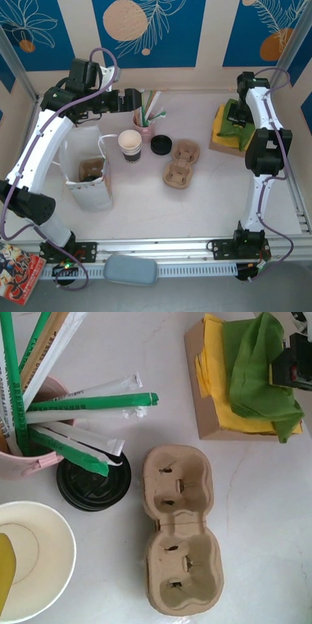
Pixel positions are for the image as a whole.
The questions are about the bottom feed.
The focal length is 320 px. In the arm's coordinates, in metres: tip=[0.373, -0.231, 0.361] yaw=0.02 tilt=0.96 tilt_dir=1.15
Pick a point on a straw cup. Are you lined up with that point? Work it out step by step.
Straw cup: at (7, 457)
Where the gripper would land, going straight down: (26, 559)
Error right in the picture ≈ -0.038 m
Error up in the picture ≈ 0.085 m
Picture right, in the arm's axes = (cos(yaw), sin(yaw)) = (cos(0.02), sin(0.02)) = (1.000, 0.020)
Picture up, in the arm's axes = (-sin(yaw), cos(yaw)) = (-0.020, 1.000)
Move = error right × picture right + error up × picture up = -0.038 × (1.000, 0.020) + 0.085 × (-0.020, 1.000) = (-0.040, 0.084) m
New position = tip + move = (0.373, -0.231) + (-0.040, 0.084) = (0.333, -0.147) m
Distance to move = √((-0.040)² + 0.084²) = 0.093 m
Lined up (within 0.02 m)? 0.093 ≥ 0.02, so no
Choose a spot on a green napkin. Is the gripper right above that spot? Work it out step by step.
Green napkin: at (255, 385)
Where the gripper would land, going straight down: (26, 559)
Error right in the picture ≈ 0.286 m
Error up in the picture ≈ 0.250 m
Picture right, in the arm's axes = (cos(yaw), sin(yaw)) = (cos(0.02), sin(0.02)) = (1.000, 0.020)
Picture up, in the arm's axes = (-sin(yaw), cos(yaw)) = (-0.020, 1.000)
Move = error right × picture right + error up × picture up = 0.286 × (1.000, 0.020) + 0.250 × (-0.020, 1.000) = (0.281, 0.256) m
New position = tip + move = (0.373, -0.231) + (0.281, 0.256) = (0.654, 0.025) m
Distance to move = √(0.281² + 0.256²) = 0.380 m
Lined up (within 0.02 m)? 0.380 ≥ 0.02, so no
